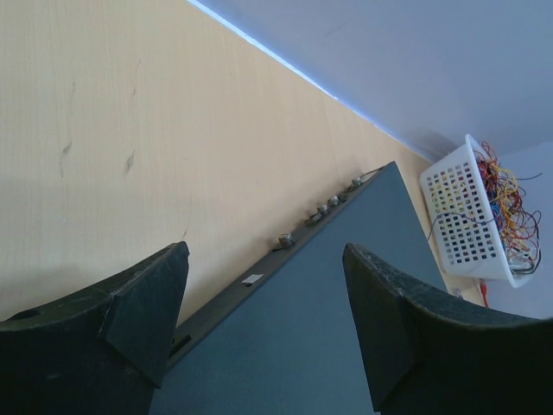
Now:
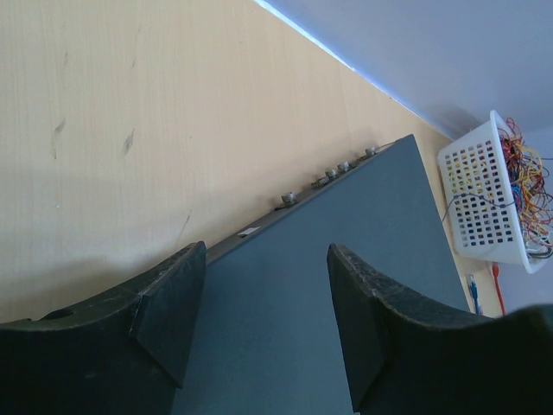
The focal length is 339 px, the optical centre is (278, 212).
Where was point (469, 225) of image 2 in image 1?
[454, 243]
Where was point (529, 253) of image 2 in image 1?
[513, 269]
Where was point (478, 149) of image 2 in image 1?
[457, 170]
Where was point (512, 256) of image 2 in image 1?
[497, 271]
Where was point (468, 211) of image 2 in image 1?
[452, 229]
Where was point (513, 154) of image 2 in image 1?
[490, 174]
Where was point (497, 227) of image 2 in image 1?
[480, 244]
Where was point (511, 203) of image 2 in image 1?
[491, 220]
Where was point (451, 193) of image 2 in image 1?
[434, 213]
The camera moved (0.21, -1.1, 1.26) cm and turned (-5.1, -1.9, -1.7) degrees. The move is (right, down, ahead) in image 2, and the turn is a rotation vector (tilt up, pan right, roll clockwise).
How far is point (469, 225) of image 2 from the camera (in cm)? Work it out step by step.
Match in image 1: (454, 243)
Lens distortion: small
With the camera's turn undone = (454, 243) rotated by (5.1, 1.9, 1.7) degrees = (467, 218)
Shift in y = 218 − 225 = -7 px, too small to triangulate
Depth by eye ≈ 56.2 cm
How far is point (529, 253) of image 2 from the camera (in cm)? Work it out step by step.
Match in image 1: (513, 269)
Lens distortion: small
With the camera's turn undone = (513, 269) rotated by (5.1, 1.9, 1.7) degrees = (526, 246)
Shift in y = 246 − 253 = -7 px, too small to triangulate
Depth by eye ≈ 62.0 cm
